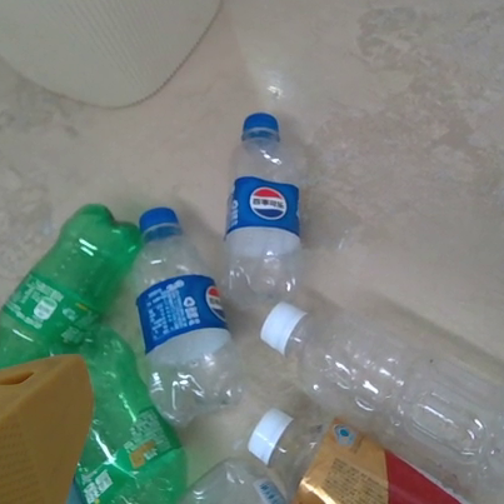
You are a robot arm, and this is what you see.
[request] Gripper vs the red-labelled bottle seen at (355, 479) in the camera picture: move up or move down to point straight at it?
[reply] Down
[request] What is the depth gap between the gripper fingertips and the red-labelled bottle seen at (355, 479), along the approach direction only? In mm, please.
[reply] ~101 mm
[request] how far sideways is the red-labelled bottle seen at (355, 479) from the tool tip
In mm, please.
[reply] Right 30 mm
